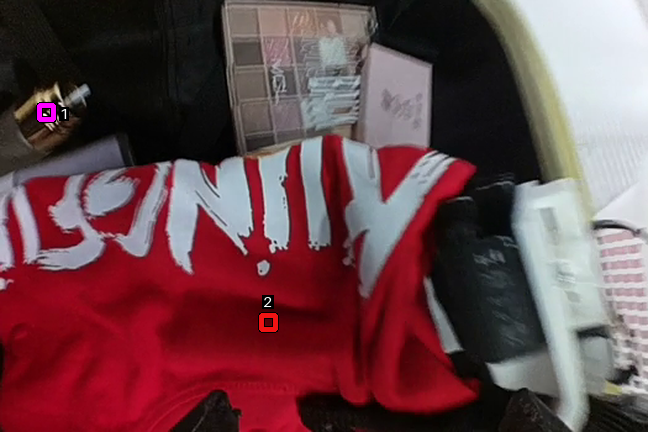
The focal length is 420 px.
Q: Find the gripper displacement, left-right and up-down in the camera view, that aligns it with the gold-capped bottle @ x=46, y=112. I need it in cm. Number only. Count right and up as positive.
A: (-16.7, 5.5)
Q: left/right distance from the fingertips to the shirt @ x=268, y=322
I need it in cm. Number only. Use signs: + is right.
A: -4.0
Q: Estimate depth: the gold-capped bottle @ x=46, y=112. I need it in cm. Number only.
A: 16.8
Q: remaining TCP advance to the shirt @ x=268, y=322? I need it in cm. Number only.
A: 5.8
